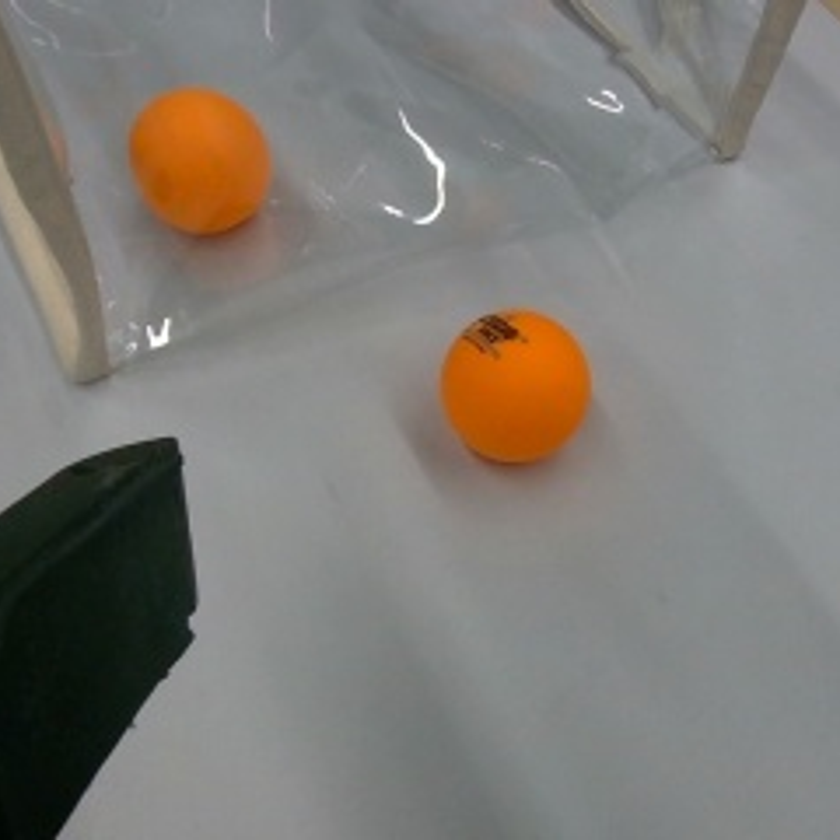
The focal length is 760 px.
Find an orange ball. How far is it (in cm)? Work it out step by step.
Position in the image: (197, 141)
Endpoints: (152, 208), (246, 114)
Size in pixels = √((246 − 152)² + (208 − 114)²) = 133 px
Real size ≈ 3.8 cm
Distance from the camera = focal length × real size ÷ size in pixels = 760 × 3.8 ÷ 133 = 21.7 cm
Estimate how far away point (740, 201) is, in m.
0.277
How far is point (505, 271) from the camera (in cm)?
24.6
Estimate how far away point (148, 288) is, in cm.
22.3
